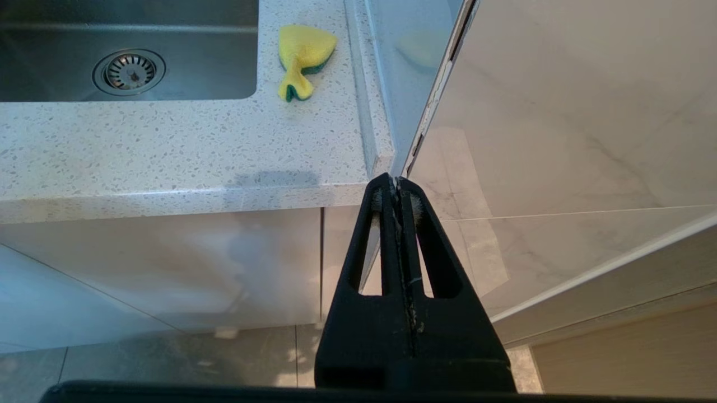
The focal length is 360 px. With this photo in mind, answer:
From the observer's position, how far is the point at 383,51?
304mm

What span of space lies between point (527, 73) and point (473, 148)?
0.065 meters

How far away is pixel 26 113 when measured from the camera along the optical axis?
308mm

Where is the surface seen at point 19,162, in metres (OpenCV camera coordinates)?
(-0.274, -0.034, 0.287)

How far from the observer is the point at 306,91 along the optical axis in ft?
1.106

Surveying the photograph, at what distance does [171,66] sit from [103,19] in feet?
0.569

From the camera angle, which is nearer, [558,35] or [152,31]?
[558,35]

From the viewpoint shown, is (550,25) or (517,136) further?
(517,136)

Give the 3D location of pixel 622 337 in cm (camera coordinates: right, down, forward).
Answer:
(55.4, 28.4, 76.9)

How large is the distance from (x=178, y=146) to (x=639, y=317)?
2.801ft

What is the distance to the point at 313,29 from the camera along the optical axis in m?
0.371

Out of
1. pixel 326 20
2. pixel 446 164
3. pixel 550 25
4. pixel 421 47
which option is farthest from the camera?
pixel 326 20

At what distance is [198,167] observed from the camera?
0.994 ft

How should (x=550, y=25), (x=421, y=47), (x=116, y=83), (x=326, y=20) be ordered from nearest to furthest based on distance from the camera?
(x=550, y=25) < (x=421, y=47) < (x=326, y=20) < (x=116, y=83)

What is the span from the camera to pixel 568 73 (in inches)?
7.58

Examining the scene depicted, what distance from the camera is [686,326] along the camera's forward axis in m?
0.635

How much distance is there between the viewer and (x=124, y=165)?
296mm

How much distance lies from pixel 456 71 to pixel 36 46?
783mm

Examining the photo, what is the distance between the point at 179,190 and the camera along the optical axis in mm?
292

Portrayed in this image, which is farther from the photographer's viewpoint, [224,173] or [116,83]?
[116,83]

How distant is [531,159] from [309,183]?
17.4 centimetres

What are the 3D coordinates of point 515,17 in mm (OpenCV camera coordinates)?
(69, -84, 162)

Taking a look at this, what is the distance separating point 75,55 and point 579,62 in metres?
0.774
